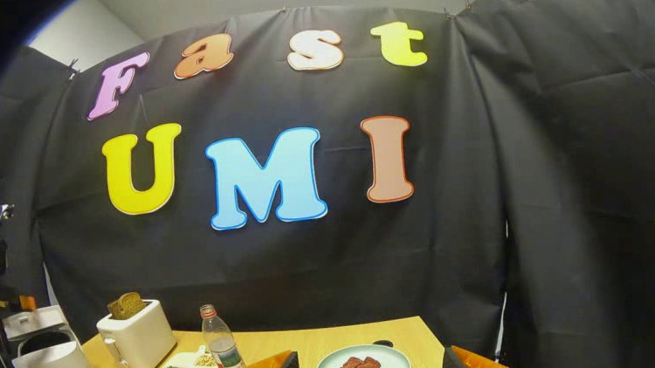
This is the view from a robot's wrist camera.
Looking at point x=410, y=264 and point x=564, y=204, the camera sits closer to point x=564, y=204.
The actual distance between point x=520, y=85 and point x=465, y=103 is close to 0.224m.
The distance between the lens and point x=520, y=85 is 0.654m.
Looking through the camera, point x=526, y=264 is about 0.582m away.
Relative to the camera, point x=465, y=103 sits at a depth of 0.853m.
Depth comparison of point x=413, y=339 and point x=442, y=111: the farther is point x=442, y=111.
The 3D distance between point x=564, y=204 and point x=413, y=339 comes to 0.551m.
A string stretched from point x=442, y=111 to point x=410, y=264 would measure 0.614m.
